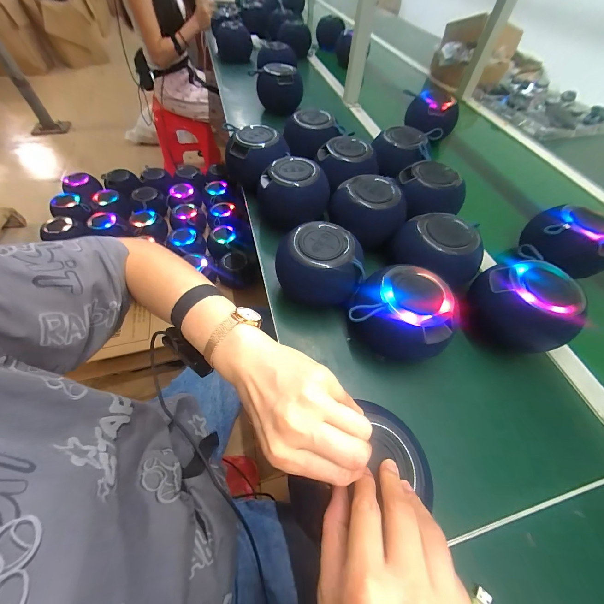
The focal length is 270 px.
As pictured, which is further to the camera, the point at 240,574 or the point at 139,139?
the point at 139,139

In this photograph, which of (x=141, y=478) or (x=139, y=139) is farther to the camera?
(x=139, y=139)

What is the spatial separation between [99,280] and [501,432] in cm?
51.4

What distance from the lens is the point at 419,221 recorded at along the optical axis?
0.420 meters

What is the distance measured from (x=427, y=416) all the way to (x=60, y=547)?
36.4cm

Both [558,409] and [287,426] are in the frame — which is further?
[558,409]

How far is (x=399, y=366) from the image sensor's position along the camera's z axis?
14.72 inches

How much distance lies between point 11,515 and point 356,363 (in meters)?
0.356

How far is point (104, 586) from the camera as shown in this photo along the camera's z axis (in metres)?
0.199

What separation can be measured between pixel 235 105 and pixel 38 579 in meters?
1.076

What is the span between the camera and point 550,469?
0.324m

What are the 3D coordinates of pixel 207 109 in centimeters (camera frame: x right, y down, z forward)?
(-49.6, -101.2, 139.7)

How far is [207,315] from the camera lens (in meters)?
0.264

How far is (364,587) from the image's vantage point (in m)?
0.135

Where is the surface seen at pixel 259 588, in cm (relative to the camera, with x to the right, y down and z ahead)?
(-6.2, 42.1, 39.0)

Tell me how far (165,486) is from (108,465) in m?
0.085

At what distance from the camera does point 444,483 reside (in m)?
0.302

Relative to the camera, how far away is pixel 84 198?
1.012 meters

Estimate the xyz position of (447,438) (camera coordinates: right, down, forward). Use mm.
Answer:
(182, 171, 333)

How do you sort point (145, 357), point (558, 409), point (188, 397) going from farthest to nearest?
point (145, 357) → point (188, 397) → point (558, 409)

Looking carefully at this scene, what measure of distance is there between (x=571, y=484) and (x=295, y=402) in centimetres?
37.5

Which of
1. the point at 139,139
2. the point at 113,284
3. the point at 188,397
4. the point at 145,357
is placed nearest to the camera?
the point at 113,284

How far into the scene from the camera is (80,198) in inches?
39.52
